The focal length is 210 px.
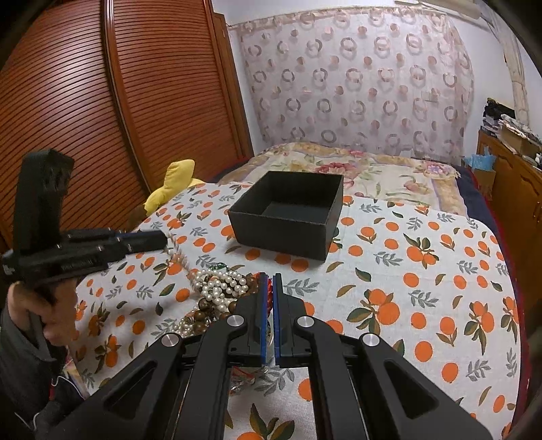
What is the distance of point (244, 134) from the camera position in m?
1.657

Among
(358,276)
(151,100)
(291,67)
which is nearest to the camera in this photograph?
(358,276)

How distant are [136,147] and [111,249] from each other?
0.826 metres

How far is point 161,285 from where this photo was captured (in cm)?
25.7

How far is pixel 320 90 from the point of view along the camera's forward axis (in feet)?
5.381

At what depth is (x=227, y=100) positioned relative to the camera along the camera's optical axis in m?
1.134

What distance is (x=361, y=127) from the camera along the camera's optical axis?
1.694 metres

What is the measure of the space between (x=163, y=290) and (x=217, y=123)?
45.44 inches

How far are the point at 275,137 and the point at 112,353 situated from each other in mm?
2340

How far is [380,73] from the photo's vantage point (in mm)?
1273

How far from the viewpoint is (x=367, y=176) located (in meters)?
0.990

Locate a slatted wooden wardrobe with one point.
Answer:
(101, 102)

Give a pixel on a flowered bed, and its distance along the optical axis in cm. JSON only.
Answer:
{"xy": [373, 169], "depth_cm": 103.5}

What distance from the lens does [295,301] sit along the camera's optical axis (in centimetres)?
9.7

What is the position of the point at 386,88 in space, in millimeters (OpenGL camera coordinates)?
(1044, 1258, -1336)

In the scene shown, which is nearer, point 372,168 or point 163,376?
point 163,376

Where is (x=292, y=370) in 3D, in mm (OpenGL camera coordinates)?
(20, -125, -152)

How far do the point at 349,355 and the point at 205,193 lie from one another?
1.502 ft

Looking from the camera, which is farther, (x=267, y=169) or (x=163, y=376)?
(x=267, y=169)
